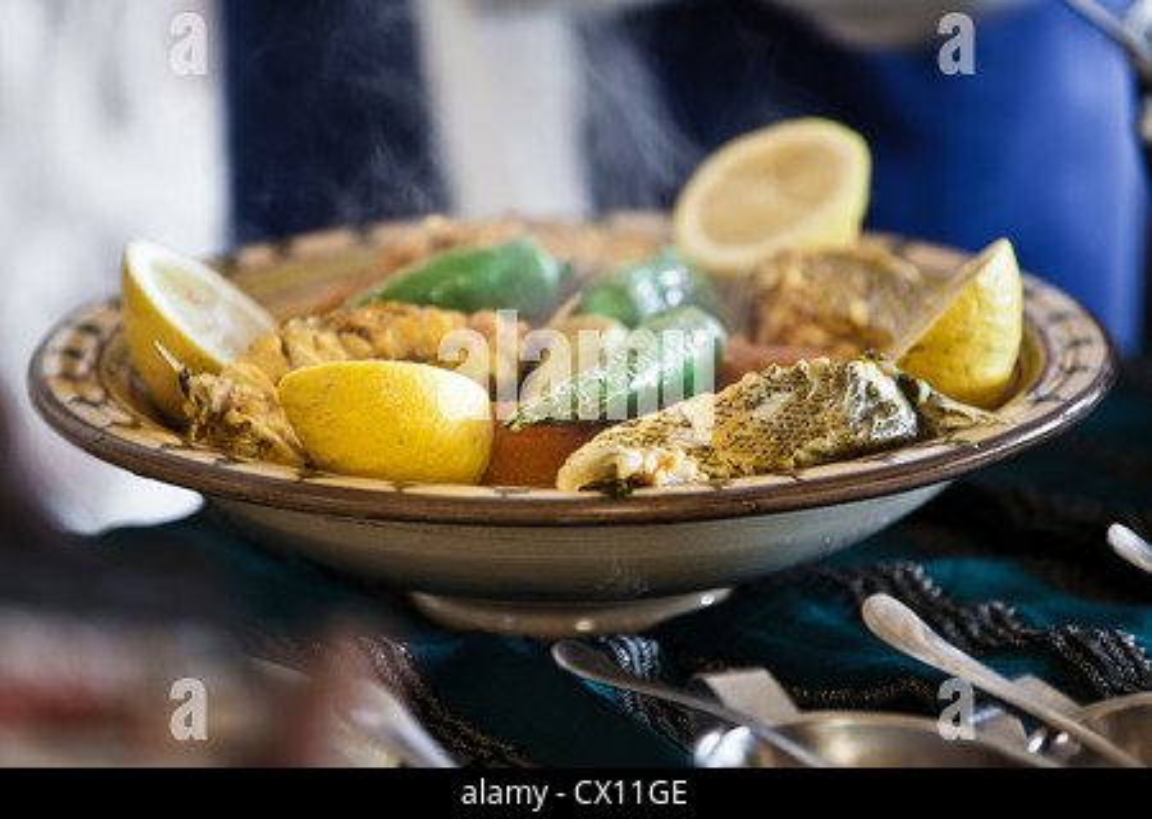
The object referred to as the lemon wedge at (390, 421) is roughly 70 millimeters long.
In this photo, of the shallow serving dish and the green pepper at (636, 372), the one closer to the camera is the shallow serving dish.
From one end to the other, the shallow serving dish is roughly 338 millimeters.
